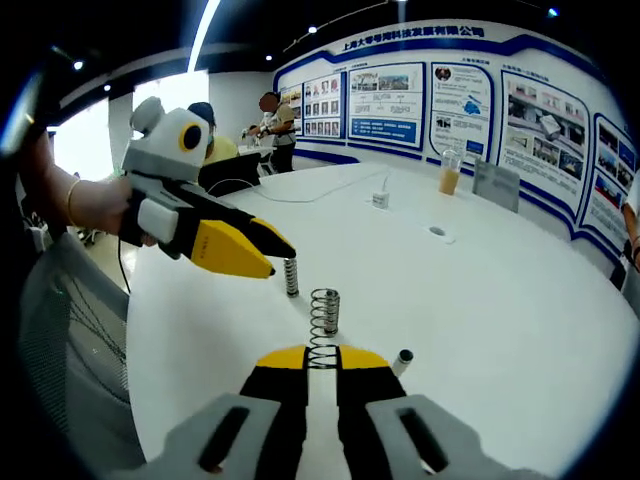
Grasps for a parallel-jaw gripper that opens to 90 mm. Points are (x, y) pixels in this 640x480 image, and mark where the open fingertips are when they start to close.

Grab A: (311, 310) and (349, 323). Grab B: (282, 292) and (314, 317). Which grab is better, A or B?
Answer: A

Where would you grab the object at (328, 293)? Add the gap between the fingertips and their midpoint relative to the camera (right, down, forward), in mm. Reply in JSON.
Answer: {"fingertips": [[315, 310], [347, 319]], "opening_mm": 34, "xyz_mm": [8, 68, 203]}

